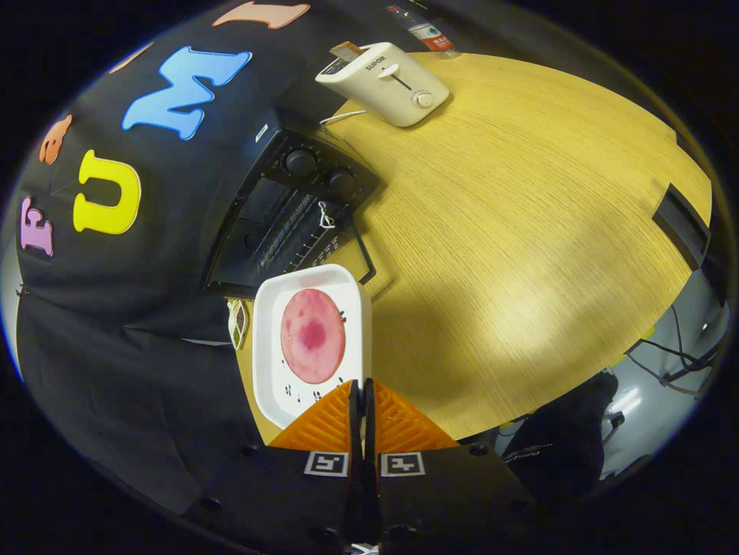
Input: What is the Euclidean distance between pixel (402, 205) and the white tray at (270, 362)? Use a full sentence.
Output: The segment joining pixel (402, 205) and the white tray at (270, 362) has a length of 29.0 cm.
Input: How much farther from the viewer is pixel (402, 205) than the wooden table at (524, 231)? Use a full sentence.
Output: The depth of pixel (402, 205) exceeds that of the wooden table at (524, 231) by 13.3 cm.
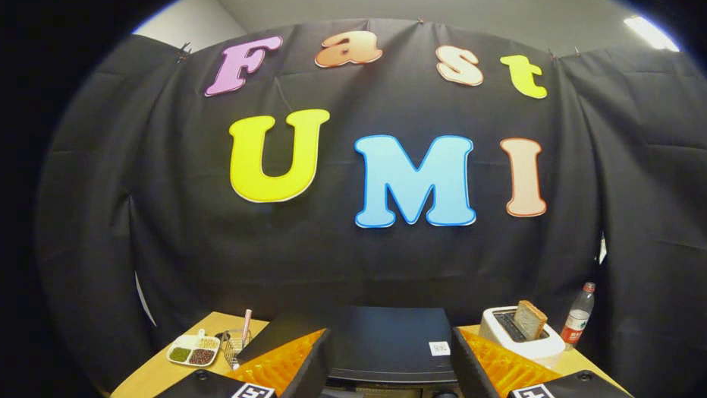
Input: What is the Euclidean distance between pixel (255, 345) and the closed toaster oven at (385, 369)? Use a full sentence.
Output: The segment joining pixel (255, 345) and the closed toaster oven at (385, 369) has a length of 19.7 cm.
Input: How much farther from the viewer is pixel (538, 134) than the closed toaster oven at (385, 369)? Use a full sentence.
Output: The depth of pixel (538, 134) exceeds that of the closed toaster oven at (385, 369) by 39.1 cm.
